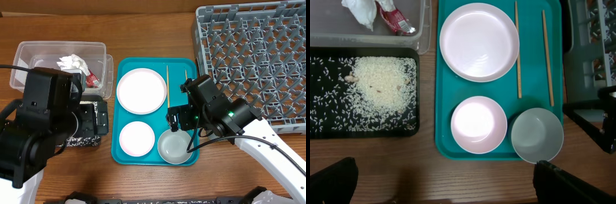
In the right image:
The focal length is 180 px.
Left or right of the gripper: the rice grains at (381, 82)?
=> left
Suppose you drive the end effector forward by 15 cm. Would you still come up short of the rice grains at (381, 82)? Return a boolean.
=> True
